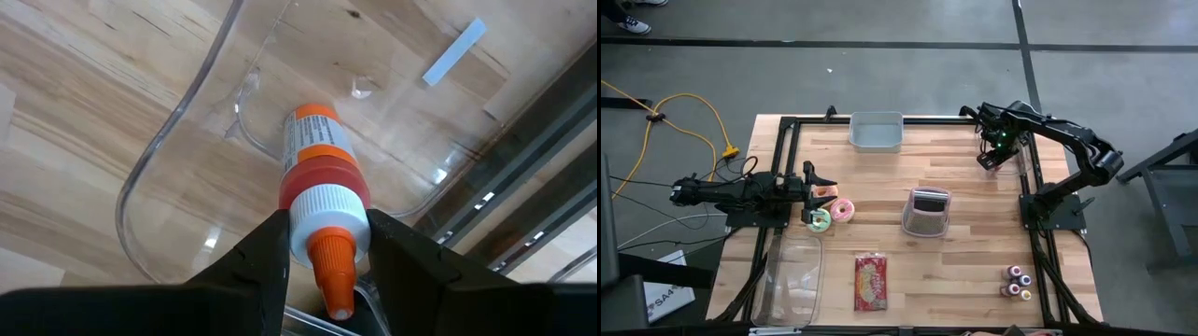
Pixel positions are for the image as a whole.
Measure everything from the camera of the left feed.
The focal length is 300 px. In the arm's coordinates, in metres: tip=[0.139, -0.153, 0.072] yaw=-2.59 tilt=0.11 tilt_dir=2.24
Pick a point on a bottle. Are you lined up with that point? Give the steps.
Bottle: at (317, 168)
Where the gripper would land: (333, 220)
Gap right in the image ≈ -0.006 m
Gap up in the image ≈ 0.018 m
Image right, in the arm's axes = (cos(yaw), sin(yaw)) = (cos(-2.59), sin(-2.59)) = (-0.852, -0.524)
Image up, in the arm's axes = (-sin(yaw), cos(yaw)) = (0.524, -0.852)
Move = gap right × image right + gap up × image up = -0.006 × (-0.852, -0.524) + 0.018 × (0.524, -0.852) = (0.015, -0.012) m
New position = tip + move = (0.139, -0.153) + (0.015, -0.012) = (0.154, -0.165) m
Length of the move = √(0.015² + (-0.012)²) = 0.019 m
Lined up (within 0.02 m)? 0.019 < 0.02, so yes
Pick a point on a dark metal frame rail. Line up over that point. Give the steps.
Dark metal frame rail: at (519, 172)
Where the gripper would land: (333, 220)
Gap right in the image ≈ 0.121 m
Gap up in the image ≈ -0.018 m (measured in the arm's xy plane; from this camera angle, the point appears above the landing spot)
Image right, in the arm's axes = (cos(yaw), sin(yaw)) = (cos(-2.59), sin(-2.59)) = (-0.852, -0.524)
Image up, in the arm's axes = (-sin(yaw), cos(yaw)) = (0.524, -0.852)
Move = gap right × image right + gap up × image up = 0.121 × (-0.852, -0.524) + (-0.018) × (0.524, -0.852) = (-0.113, -0.048) m
New position = tip + move = (0.139, -0.153) + (-0.113, -0.048) = (0.026, -0.201) m
Length of the move = √((-0.113)² + (-0.048)²) = 0.123 m
Already lined up (within 0.02 m)? 0.123 ≥ 0.02, so no
